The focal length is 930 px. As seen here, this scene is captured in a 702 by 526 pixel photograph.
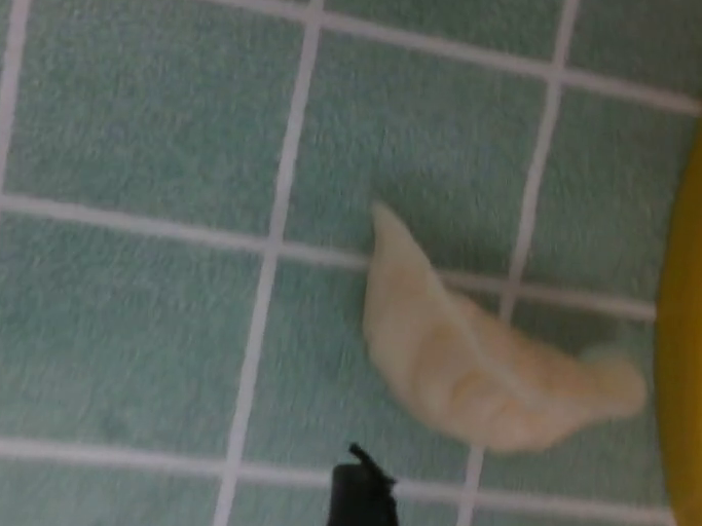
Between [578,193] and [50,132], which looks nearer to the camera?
[50,132]

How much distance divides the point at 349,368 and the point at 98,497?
5.1 cm

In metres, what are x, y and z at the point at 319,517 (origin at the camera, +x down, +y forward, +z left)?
(0.048, 0.174, 0.006)

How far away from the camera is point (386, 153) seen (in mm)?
173

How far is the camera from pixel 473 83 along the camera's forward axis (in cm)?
17.7

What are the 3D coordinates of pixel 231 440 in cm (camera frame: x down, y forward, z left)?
(3.2, 16.6, 2.2)

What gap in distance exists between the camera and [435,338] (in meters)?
0.17

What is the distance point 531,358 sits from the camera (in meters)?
0.17

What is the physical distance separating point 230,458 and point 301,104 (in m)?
0.07

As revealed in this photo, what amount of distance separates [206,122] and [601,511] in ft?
0.37

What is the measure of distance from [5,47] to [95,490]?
7.7 centimetres

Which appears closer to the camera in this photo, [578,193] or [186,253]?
[186,253]

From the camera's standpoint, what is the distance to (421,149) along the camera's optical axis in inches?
6.88

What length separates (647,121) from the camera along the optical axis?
0.19 m

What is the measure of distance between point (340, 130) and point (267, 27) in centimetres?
2.2

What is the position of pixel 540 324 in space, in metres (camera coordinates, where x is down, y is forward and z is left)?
(0.012, 0.186, -0.037)

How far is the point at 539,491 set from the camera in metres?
0.19

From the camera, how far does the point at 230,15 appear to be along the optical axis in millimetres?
161

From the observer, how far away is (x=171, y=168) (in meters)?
0.16

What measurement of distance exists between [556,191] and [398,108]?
1.43 inches
